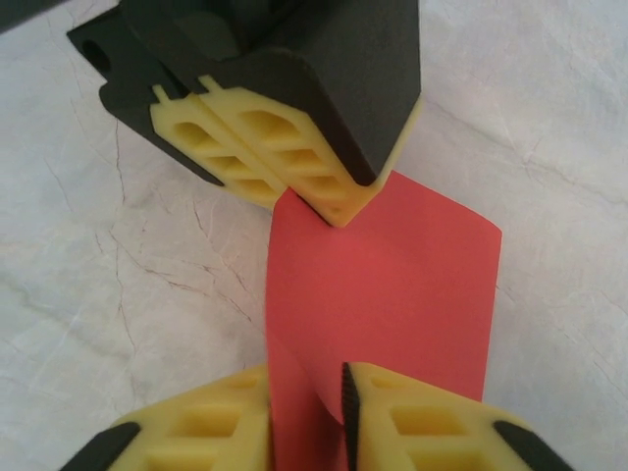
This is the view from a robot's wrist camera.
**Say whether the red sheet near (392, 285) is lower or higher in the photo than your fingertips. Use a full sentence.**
In the photo, the red sheet near (392, 285) appears higher than the fingertips.

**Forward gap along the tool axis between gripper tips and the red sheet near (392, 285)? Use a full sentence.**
The approach-axis offset between the TCP and the red sheet near (392, 285) is 46 millimeters.

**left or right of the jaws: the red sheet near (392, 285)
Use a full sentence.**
For alignment with the red sheet near (392, 285), the direction of travel is right.

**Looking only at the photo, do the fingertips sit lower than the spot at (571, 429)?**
No.

